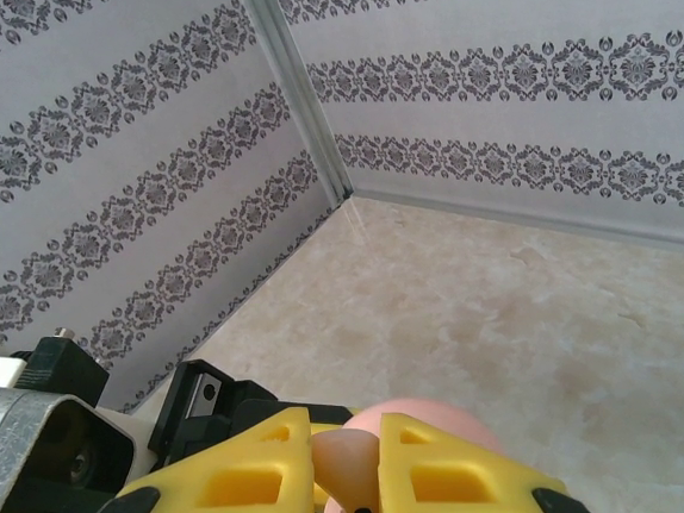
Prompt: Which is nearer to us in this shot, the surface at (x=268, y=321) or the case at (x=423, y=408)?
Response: the case at (x=423, y=408)

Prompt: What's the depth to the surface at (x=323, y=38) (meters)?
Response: about 0.723m

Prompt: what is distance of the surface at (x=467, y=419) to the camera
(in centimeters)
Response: about 11.8cm

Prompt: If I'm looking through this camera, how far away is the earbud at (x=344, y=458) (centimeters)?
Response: about 8.9cm

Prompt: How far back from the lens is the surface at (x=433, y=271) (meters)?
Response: about 0.655m

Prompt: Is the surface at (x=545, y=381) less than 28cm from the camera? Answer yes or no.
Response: no

